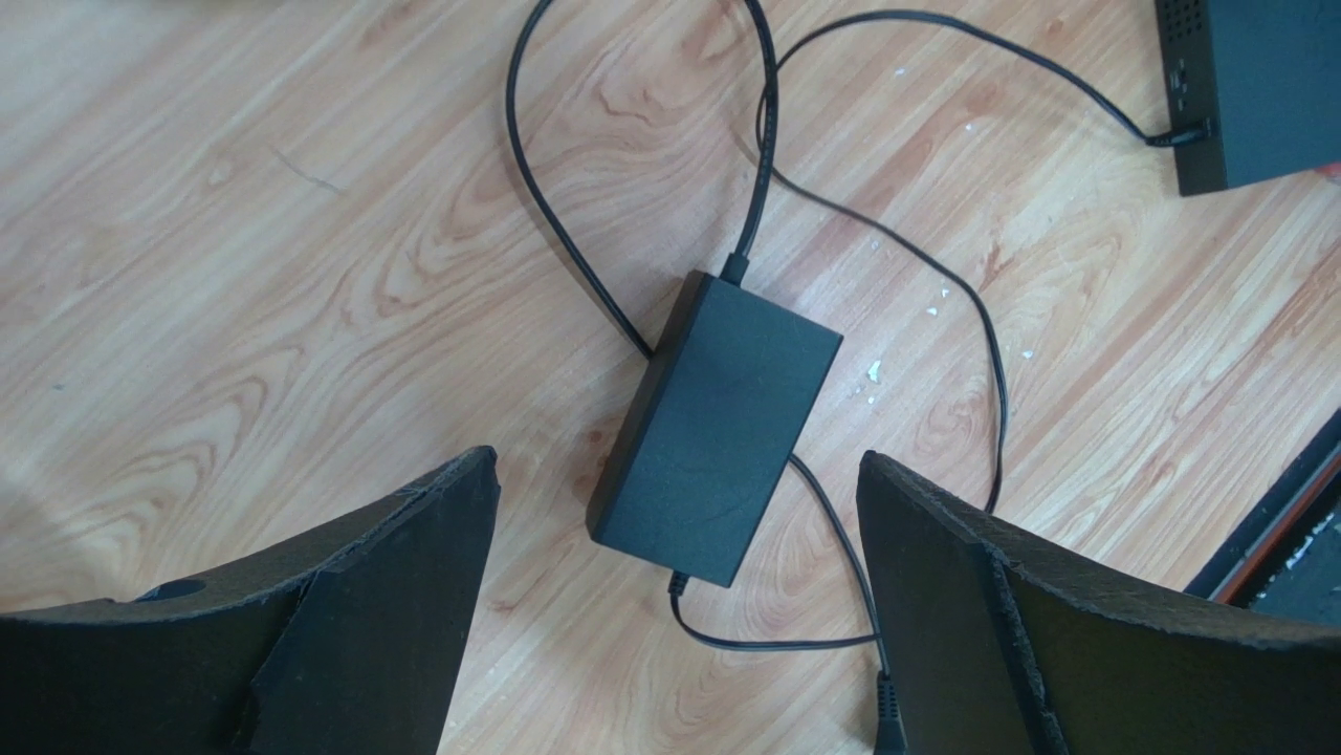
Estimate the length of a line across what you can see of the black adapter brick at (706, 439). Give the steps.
True size ~ 10.3 cm
Endpoints: (653, 562), (767, 301)
Apparent size = sqrt((767 - 653)**2 + (562 - 301)**2) = 285 px
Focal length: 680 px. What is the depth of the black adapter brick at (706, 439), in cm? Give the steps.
Depth = focal length * true size / apparent size = 680 * 10.3 / 285 = 24.6 cm
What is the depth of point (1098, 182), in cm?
31.7
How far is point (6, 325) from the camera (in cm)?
22.9
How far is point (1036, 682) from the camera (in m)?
0.075
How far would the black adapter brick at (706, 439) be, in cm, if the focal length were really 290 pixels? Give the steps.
Depth = focal length * true size / apparent size = 290 * 10.3 / 285 = 10.5 cm
